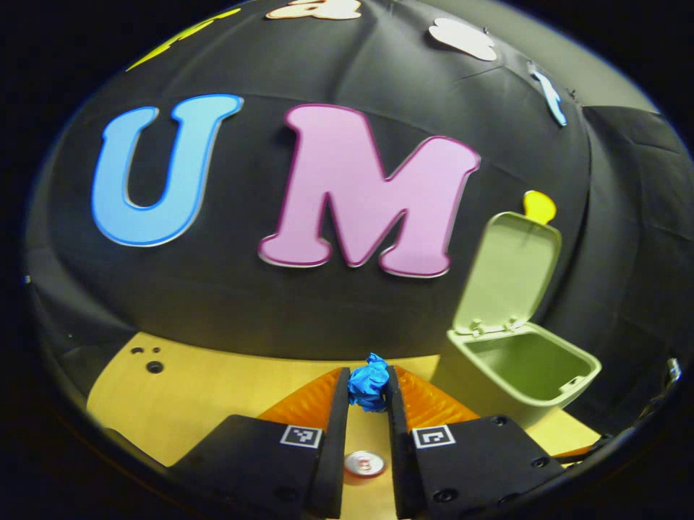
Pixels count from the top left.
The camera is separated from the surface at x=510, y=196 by thirty-nine centimetres.
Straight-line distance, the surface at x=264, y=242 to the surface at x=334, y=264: thirteen centimetres.
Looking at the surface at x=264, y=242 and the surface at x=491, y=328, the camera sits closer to the surface at x=491, y=328.
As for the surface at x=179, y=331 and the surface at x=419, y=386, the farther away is the surface at x=179, y=331.
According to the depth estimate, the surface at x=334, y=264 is forty-one centimetres from the camera.
